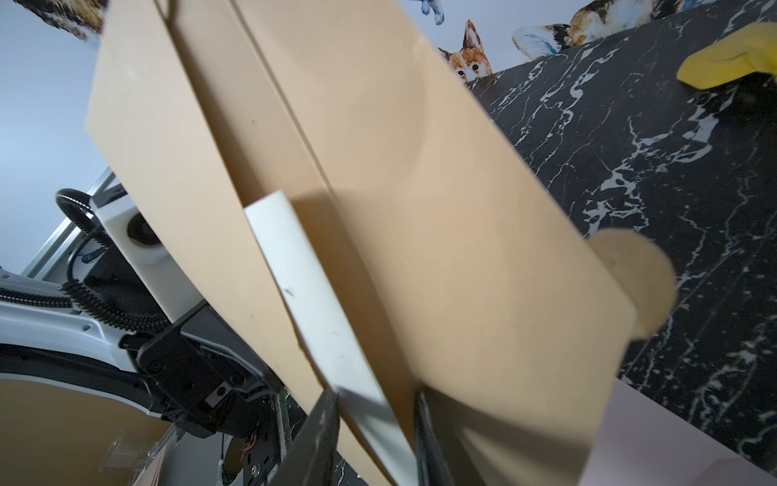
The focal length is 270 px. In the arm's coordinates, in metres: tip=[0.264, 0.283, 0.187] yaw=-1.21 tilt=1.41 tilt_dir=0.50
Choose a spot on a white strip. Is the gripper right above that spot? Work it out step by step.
White strip: pixel (281, 250)
Going straight down, the gripper lands at: (378, 401)
Error right in the image ≈ 0.018 m (measured parallel to the ground, though from here the point appears left of the landing spot)
Error up in the image ≈ 0.011 m
Image right, in the arm's axes = (cos(yaw), sin(yaw)) = (cos(-1.21), sin(-1.21)) = (0.353, -0.936)
Image up, in the arm's axes = (-sin(yaw), cos(yaw)) = (0.936, 0.353)
Move = error right × image right + error up × image up = 0.018 × (0.353, -0.936) + 0.011 × (0.936, 0.353) = (0.017, -0.013) m
Goal = tip + move = (0.264, 0.283) + (0.017, -0.013) = (0.281, 0.270) m
Length of the move = √(0.017² + (-0.013)²) = 0.021 m
Lined up (within 0.02 m)? 0.021 ≥ 0.02, so no
